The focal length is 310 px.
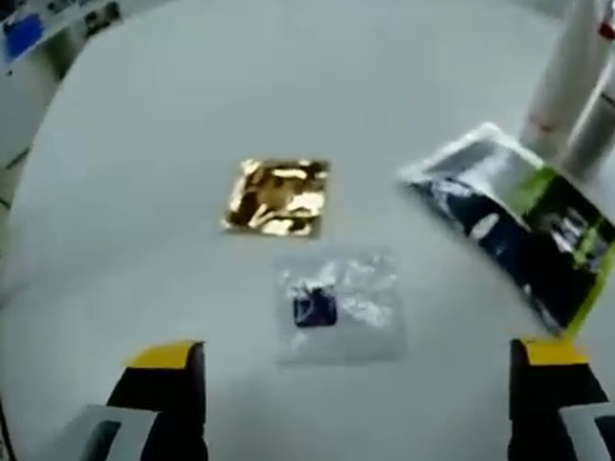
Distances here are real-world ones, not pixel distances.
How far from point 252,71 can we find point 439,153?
221 millimetres

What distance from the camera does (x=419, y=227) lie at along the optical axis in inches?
7.06

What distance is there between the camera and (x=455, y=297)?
0.501 ft

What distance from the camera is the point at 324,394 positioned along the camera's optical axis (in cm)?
13.5

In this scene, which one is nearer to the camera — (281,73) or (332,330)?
(332,330)

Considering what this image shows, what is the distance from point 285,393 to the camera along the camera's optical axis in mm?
137

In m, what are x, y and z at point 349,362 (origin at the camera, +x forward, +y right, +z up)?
(0.143, 0.019, -0.066)

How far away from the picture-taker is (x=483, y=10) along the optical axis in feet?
1.405

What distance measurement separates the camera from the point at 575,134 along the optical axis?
0.170m

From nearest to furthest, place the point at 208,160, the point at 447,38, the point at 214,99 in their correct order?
the point at 208,160 → the point at 214,99 → the point at 447,38

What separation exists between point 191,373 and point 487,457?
0.142 metres

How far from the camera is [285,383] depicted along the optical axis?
0.140 meters

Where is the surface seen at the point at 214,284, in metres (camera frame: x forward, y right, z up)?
(0.174, -0.055, -0.032)

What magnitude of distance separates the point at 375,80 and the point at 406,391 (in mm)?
269

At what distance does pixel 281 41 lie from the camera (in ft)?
1.137

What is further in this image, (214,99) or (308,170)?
(214,99)

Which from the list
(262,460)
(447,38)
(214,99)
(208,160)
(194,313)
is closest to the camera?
(262,460)

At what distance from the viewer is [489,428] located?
11.1cm

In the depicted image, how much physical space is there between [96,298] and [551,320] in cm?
28.9

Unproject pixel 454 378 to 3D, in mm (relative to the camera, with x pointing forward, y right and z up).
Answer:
(129, 71, -76)

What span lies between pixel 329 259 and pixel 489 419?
126 millimetres

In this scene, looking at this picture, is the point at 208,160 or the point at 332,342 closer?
the point at 332,342

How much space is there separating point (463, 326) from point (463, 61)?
0.311 meters
